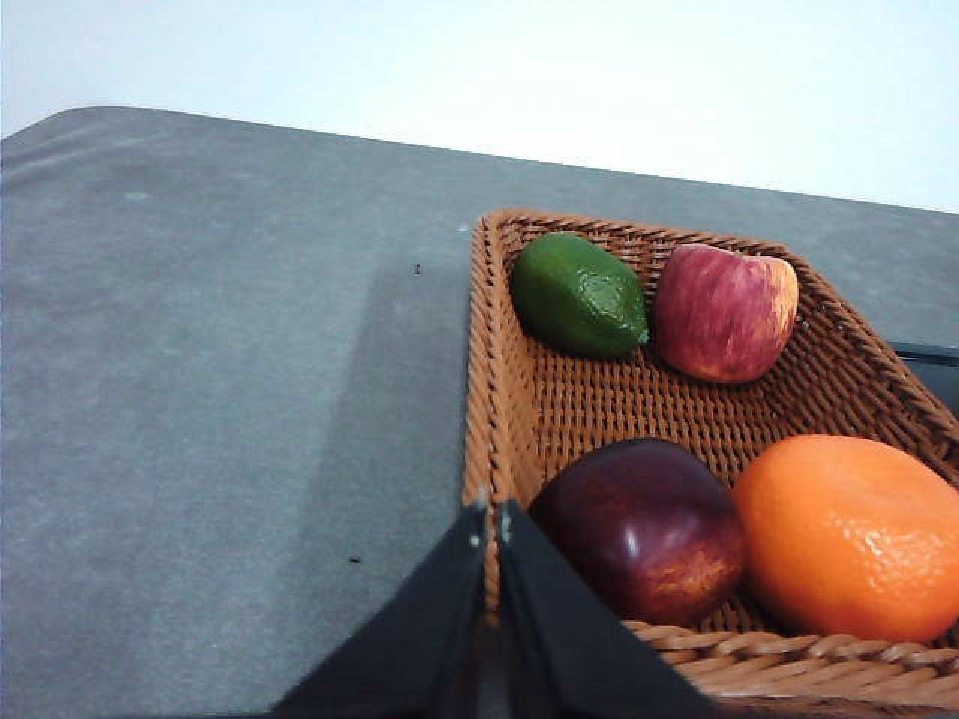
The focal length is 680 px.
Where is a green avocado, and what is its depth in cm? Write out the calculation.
Position in the image: (577, 295)
Edges: (515, 262), (646, 337)
Size in the image = √((646 − 515)² + (337 − 262)²) = 151 px
Physical size ≈ 8.1 cm
Distance from the camera = focal length × physical size ÷ size in the image = 680 × 8.1 ÷ 151 = 36.5 cm
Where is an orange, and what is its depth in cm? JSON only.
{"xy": [850, 523], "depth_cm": 21.1}
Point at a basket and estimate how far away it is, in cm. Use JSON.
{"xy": [544, 405], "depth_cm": 33.6}
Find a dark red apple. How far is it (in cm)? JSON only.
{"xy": [640, 517], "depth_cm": 19.9}
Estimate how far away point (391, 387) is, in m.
0.350
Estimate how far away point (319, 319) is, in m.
0.395
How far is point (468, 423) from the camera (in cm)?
23.3
